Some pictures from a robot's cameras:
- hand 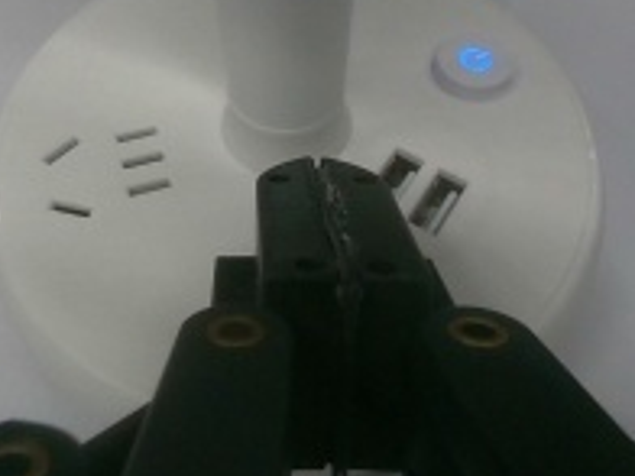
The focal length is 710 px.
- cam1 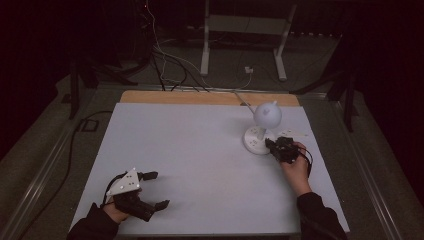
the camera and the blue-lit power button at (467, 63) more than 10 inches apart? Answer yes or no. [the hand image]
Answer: no
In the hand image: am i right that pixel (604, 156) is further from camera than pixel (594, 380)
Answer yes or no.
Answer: yes
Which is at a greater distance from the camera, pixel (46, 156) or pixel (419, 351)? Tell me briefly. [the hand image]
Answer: Probably pixel (46, 156).
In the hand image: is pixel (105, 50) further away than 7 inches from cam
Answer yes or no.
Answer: no
